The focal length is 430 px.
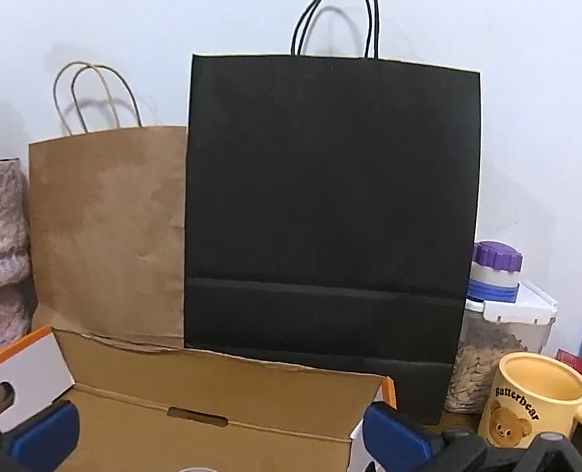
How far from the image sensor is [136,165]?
1.381 feet

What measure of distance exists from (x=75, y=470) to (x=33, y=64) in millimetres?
485

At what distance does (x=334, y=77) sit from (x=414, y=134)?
0.264 ft

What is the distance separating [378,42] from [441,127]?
15.9 cm

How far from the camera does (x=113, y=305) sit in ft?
1.399

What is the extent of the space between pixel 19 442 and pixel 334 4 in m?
0.489

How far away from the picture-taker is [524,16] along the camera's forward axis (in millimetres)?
425

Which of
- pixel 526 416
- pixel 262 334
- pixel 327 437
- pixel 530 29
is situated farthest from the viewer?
pixel 530 29

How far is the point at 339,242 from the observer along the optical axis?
37.0cm

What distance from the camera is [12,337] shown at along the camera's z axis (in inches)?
17.37

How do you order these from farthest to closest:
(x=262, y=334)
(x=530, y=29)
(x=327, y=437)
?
(x=530, y=29), (x=262, y=334), (x=327, y=437)

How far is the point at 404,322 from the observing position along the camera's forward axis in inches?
14.76

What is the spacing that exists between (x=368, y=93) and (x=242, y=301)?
8.36 inches

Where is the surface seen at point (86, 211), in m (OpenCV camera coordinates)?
(-0.216, -0.032, 0.429)

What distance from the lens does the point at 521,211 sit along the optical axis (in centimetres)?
46.9

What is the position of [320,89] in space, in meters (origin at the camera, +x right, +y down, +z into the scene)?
(0.027, -0.124, 0.355)

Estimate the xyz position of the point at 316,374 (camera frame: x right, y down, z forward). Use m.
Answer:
(0.022, 0.112, 0.344)

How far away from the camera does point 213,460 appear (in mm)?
313

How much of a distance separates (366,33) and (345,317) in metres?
0.307

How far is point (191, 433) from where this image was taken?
34.7cm

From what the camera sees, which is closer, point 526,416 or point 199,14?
point 526,416

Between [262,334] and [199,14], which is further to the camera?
[199,14]

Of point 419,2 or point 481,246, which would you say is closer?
point 481,246
